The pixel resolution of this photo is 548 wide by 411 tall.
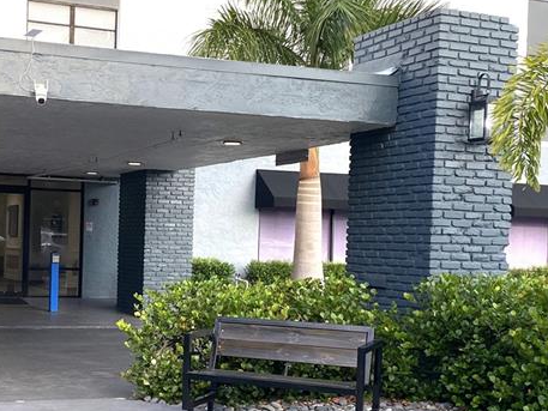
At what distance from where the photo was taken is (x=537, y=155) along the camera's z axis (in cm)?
815

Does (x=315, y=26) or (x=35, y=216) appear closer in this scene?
(x=315, y=26)

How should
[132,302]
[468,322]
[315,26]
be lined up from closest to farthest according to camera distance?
[468,322] → [315,26] → [132,302]

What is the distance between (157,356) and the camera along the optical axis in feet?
27.8

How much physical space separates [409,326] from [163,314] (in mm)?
2455

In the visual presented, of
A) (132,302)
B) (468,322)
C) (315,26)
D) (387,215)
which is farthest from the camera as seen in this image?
(132,302)

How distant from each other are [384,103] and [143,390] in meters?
4.04

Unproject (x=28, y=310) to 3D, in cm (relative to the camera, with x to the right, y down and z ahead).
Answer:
(-525, 226, 1800)

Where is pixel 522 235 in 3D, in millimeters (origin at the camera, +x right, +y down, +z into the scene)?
(6640, 847, 24734)

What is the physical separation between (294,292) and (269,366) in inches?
46.6

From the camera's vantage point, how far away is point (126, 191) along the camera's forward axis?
64.4 ft

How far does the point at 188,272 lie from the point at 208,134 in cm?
811

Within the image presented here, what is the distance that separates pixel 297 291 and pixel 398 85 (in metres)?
2.52

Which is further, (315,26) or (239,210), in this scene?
(239,210)

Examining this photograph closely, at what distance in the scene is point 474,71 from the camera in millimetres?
9462

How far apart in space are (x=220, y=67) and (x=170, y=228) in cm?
976

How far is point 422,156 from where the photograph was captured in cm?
940

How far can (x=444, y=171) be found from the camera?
365 inches

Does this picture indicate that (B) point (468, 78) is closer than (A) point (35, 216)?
Yes

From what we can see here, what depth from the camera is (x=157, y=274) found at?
18467mm

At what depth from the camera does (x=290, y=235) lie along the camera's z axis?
22.0 m

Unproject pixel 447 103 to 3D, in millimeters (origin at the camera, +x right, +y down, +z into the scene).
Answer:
(1747, -1032, 9297)

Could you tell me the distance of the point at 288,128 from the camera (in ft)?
34.7
